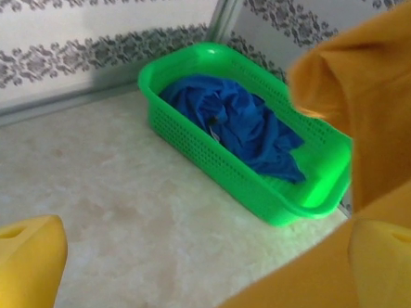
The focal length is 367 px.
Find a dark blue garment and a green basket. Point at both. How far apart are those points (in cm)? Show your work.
Dark blue garment: at (233, 122), depth ≈ 63.0 cm
Green basket: at (193, 133), depth ≈ 55.0 cm
Gap across the image ≈ 6.7 cm
Depth gap = 63.0 - 55.0 = 8.0 cm
Distance = √(gap across the image² + depth gap²) = √(6.7² + 8.0²) = 10.4 cm
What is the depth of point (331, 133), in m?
0.683
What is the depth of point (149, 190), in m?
0.560
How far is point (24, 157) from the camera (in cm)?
53.4
